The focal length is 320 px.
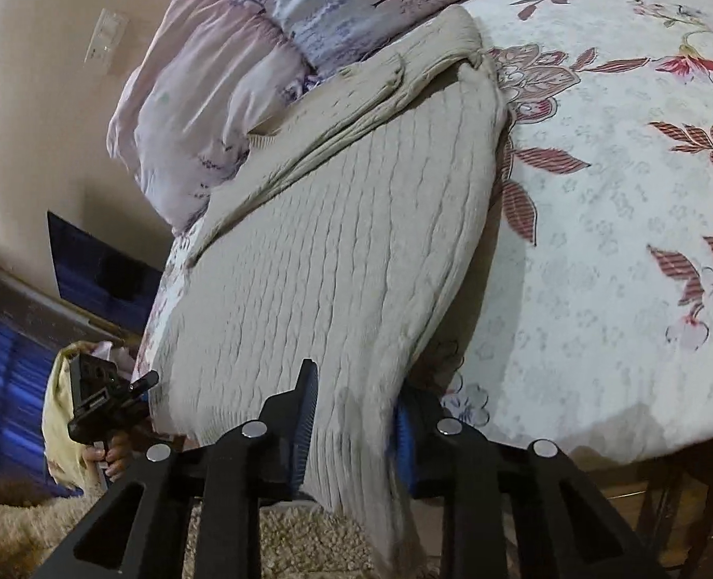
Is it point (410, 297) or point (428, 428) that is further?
point (410, 297)

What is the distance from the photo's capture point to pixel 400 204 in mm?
168

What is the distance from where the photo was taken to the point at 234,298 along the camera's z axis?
27.9 cm

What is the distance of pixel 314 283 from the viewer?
7.68 inches

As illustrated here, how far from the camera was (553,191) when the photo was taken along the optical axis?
11.7 cm

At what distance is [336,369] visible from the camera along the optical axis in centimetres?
14.6

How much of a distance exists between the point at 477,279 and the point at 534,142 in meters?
0.079

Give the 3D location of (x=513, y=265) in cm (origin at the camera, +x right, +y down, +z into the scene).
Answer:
(6.5, -1.0, 12.1)

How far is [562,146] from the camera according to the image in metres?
0.118

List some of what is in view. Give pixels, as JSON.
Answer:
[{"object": "shaggy cream rug", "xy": [298, 562]}]

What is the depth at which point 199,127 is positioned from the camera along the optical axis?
44.2 cm

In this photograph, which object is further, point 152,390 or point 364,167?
point 152,390

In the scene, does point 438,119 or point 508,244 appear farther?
point 438,119

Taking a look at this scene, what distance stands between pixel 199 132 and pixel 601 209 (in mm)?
557

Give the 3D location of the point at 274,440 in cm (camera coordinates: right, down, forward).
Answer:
(-2.2, 4.0, 7.7)

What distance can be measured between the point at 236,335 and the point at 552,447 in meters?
0.232

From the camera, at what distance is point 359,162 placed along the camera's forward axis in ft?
0.727

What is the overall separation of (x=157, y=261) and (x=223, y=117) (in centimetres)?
85.5
